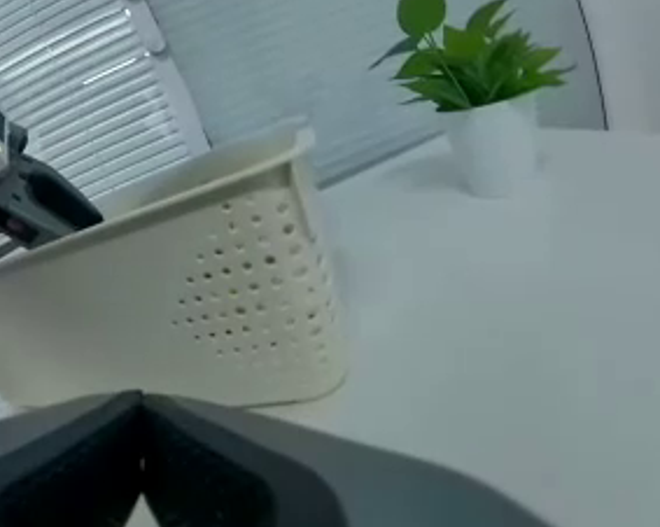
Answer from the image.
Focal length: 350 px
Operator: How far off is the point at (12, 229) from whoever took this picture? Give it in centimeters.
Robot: Estimated at 20.2 centimeters.
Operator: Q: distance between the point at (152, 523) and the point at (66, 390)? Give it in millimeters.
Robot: I'd say 127 millimeters.
